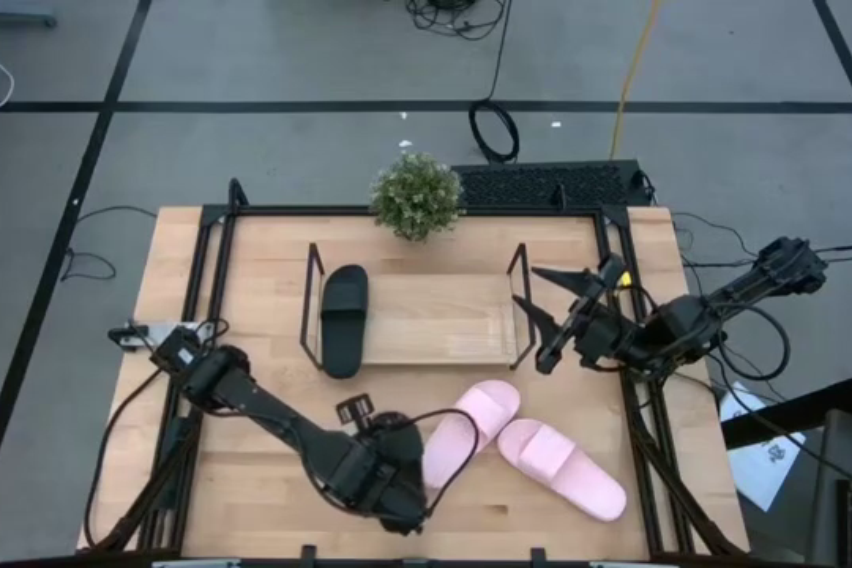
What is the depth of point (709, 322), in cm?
58.1
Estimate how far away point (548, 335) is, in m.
0.66
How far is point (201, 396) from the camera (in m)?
0.66
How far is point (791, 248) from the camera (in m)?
0.74
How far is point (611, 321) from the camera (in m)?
0.61
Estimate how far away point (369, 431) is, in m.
0.78
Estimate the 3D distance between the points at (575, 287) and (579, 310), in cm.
3.9
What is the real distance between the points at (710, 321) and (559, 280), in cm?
17.6
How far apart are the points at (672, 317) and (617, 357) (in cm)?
9.1
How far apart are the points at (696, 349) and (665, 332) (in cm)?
7.2
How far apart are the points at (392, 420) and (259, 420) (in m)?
0.19
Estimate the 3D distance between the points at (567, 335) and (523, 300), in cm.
7.3
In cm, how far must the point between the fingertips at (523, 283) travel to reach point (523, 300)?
2.3
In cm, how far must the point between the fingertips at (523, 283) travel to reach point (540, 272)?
2.8
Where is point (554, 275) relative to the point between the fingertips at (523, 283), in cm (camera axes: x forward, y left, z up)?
-2.0, -3.6, 1.0
